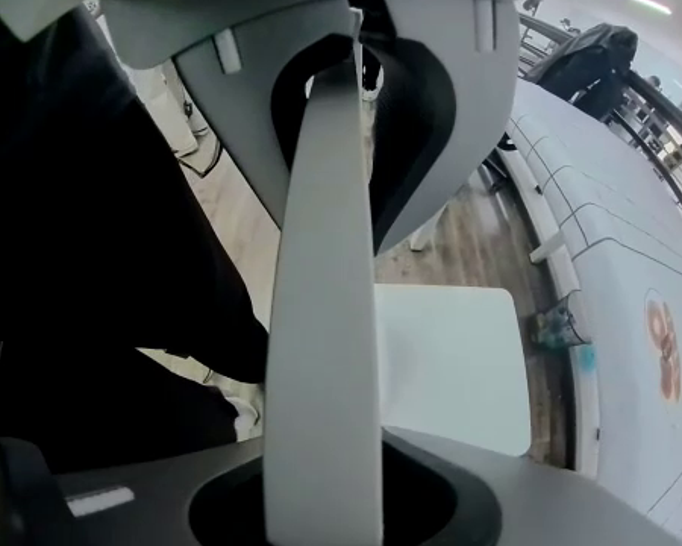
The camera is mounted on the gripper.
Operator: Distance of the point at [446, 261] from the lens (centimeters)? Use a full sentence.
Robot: Along the camera's viewing axis, the point at [446, 261] is 100.8cm out.
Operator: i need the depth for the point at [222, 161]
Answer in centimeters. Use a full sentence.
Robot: The range from the camera to the point at [222, 161] is 133.3cm.
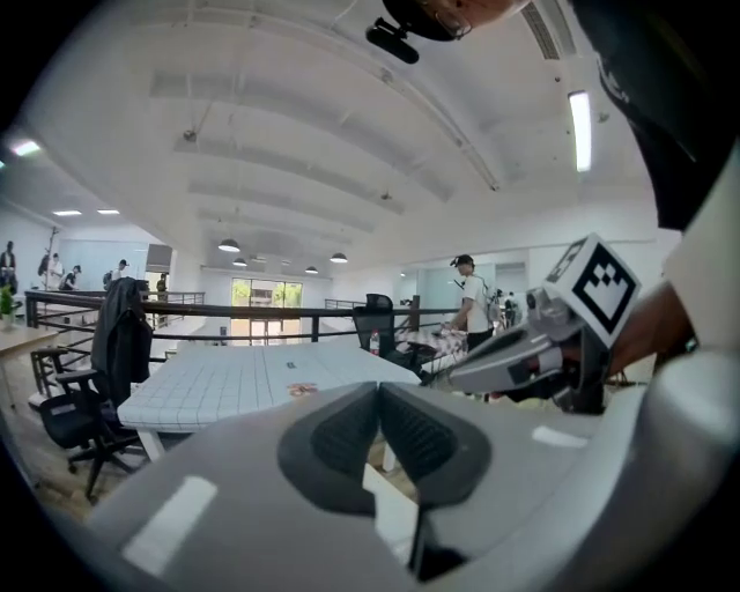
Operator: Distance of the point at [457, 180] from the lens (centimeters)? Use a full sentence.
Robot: Along the camera's viewing axis, the point at [457, 180] is 289.9cm out.
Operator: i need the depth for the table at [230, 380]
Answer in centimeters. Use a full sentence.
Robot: The range from the camera to the table at [230, 380] is 55.8cm.
